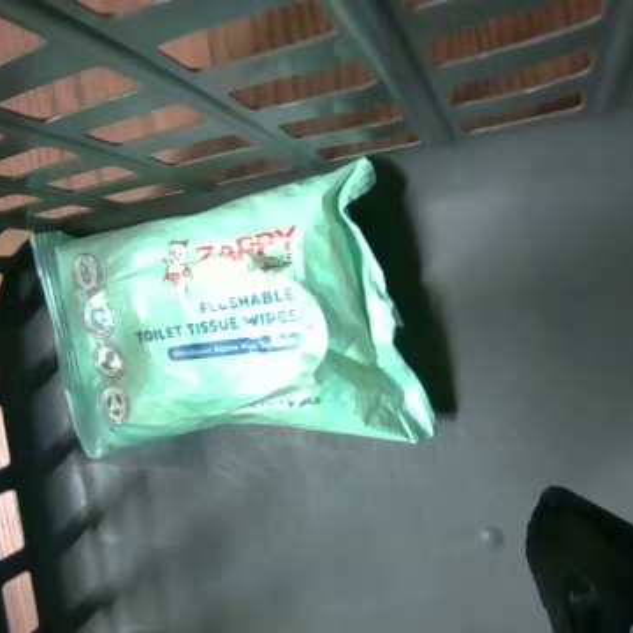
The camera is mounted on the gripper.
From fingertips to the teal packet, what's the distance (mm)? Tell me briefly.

roughly 82 millimetres

